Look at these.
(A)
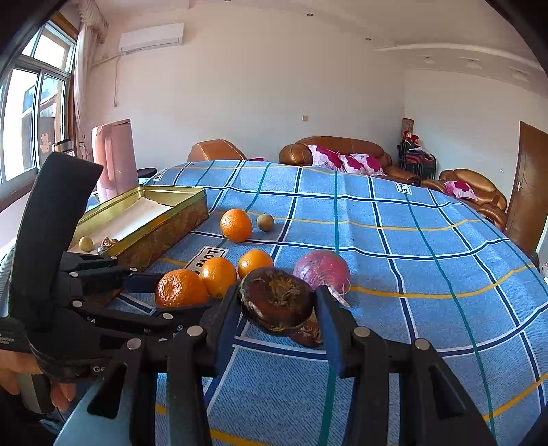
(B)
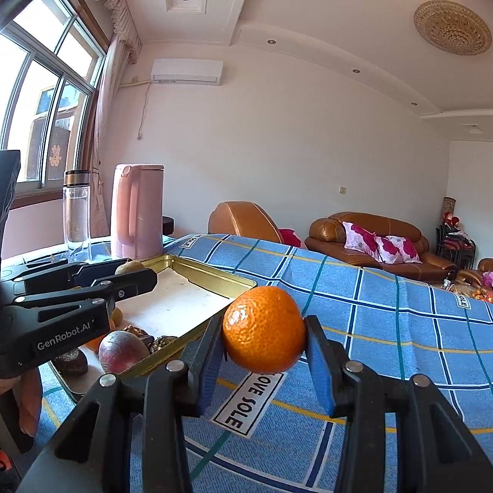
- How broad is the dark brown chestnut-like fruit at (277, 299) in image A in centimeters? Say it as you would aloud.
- Four centimetres.
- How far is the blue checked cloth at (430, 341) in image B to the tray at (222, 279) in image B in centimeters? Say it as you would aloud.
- Thirty-five centimetres.
